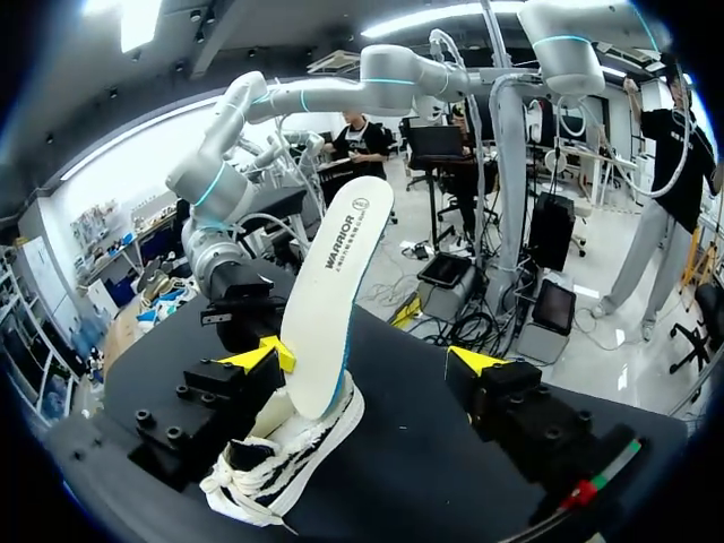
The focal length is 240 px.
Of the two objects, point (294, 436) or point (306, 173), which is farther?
point (306, 173)

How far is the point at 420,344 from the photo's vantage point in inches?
13.22

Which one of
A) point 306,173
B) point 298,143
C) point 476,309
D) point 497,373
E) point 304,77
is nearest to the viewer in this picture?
point 497,373

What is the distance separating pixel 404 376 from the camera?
296 millimetres

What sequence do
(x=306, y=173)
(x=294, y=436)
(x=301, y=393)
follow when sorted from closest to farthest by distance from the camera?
(x=301, y=393) → (x=294, y=436) → (x=306, y=173)

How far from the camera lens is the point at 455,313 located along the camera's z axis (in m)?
1.082

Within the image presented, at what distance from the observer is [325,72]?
4.102 meters

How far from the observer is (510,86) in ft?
1.672

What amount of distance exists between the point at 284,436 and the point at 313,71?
5.897 m

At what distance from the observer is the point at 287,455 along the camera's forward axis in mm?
147

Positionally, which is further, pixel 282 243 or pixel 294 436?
pixel 282 243

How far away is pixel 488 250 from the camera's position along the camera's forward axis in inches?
45.45

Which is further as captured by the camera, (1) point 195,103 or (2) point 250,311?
(1) point 195,103

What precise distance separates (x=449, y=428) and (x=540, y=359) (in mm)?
945

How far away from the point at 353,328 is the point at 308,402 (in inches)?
7.72

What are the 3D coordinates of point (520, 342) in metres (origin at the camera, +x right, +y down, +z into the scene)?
(0.687, 0.333, 0.850)

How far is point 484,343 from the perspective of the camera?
3.200 ft

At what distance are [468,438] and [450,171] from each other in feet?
6.418

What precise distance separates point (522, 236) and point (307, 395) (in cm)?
105.9

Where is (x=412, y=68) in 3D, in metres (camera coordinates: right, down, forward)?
(0.109, -0.451, 0.398)

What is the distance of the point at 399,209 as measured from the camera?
2927mm

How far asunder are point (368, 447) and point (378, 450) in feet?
0.042

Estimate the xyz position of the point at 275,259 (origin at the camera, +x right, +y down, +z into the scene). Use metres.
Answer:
(-0.804, -0.061, 2.060)
